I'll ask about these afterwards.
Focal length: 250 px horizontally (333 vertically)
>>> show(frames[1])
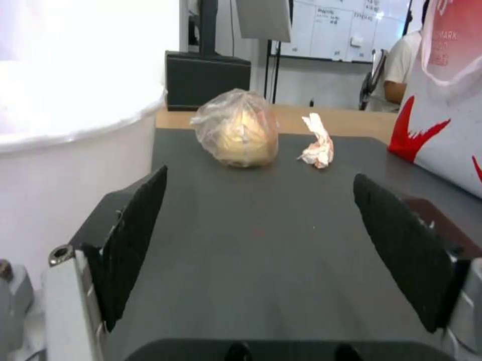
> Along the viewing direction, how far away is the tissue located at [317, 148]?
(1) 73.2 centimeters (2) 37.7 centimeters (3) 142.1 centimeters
(2)
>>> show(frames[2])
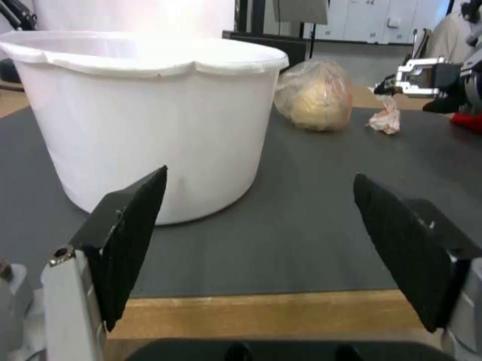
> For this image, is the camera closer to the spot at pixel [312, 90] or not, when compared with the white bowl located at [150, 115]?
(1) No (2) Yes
(1)
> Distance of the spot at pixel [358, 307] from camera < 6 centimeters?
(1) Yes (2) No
(2)
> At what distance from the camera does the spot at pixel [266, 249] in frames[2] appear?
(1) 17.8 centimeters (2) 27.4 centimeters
(1)
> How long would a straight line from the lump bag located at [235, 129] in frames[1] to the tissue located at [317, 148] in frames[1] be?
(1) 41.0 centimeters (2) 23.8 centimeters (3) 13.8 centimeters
(3)
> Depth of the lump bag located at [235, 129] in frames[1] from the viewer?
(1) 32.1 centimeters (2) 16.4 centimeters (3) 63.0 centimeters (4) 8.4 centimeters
(1)
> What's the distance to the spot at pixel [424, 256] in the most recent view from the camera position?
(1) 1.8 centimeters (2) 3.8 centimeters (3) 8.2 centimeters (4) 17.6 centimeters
(3)
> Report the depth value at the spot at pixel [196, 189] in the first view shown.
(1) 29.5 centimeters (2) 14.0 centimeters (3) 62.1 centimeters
(1)
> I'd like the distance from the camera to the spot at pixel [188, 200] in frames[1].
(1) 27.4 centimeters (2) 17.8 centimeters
(1)
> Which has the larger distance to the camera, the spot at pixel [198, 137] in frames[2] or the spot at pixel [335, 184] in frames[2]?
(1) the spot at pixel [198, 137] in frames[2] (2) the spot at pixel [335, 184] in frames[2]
(2)
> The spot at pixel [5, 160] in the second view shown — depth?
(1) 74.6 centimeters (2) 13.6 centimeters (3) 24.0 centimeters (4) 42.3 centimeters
(3)
